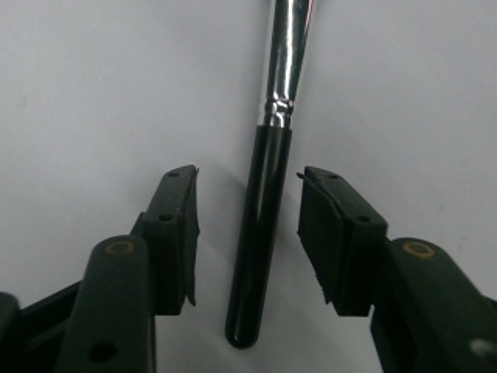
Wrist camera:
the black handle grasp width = 11 mm
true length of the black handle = 72 mm
